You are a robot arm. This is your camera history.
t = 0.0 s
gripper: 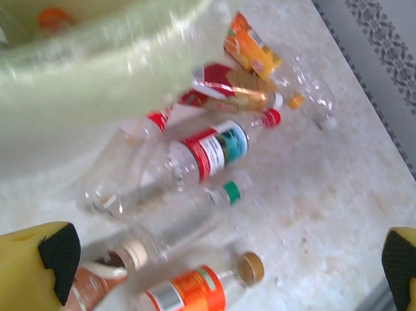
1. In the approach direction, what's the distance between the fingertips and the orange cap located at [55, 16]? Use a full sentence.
Only counting the approach direction, the orange cap located at [55, 16] is forward of the fingertip plane by 11.1 inches.
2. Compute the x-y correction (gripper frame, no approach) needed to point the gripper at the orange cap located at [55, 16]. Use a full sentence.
The horizontal and vertical correction to target the orange cap located at [55, 16] is 7.6 inches left and 1.4 inches up.
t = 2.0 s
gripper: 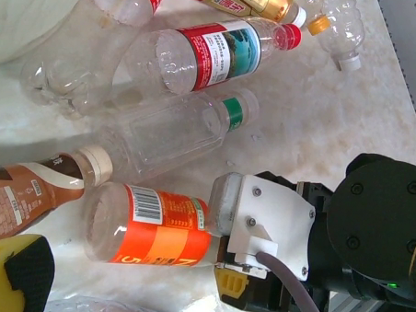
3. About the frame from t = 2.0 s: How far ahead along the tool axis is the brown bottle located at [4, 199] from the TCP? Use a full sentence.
The axial distance from the jaws to the brown bottle located at [4, 199] is 4.2 inches.
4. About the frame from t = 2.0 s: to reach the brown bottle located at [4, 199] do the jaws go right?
no
